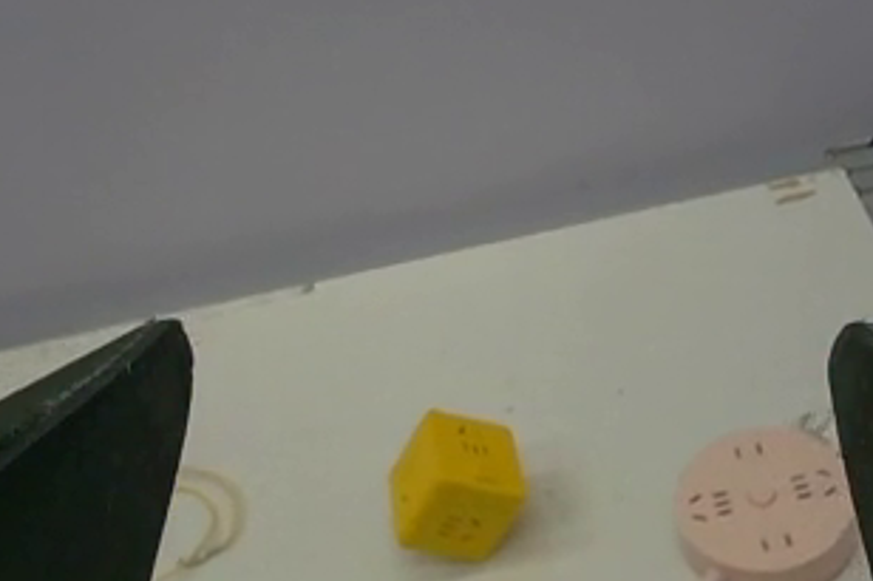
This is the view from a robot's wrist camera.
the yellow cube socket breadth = 8.1 centimetres.
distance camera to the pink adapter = 62.8 centimetres.
